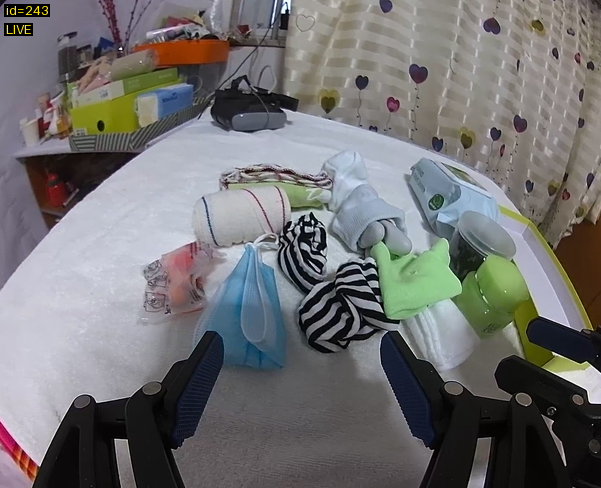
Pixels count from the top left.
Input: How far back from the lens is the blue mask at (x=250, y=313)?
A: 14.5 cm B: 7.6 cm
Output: A
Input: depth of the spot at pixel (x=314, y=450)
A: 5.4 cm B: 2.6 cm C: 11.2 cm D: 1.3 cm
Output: C
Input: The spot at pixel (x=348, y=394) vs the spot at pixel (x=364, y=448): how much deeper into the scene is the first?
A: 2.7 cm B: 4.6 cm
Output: A
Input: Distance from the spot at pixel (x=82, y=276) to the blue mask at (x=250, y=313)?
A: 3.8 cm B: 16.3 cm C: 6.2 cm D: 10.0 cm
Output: B
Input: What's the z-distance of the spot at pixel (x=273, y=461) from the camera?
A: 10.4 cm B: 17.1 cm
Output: A
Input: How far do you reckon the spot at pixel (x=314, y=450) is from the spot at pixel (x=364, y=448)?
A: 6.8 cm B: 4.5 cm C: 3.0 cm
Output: C
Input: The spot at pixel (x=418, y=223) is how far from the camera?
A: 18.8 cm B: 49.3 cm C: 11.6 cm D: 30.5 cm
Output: D
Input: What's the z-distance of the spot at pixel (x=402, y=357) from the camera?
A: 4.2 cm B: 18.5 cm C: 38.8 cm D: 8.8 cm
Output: D
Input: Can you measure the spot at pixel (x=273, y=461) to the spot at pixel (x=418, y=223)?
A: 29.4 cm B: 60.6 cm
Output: A
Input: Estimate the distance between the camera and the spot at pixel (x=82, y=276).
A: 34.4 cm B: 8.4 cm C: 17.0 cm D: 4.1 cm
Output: C
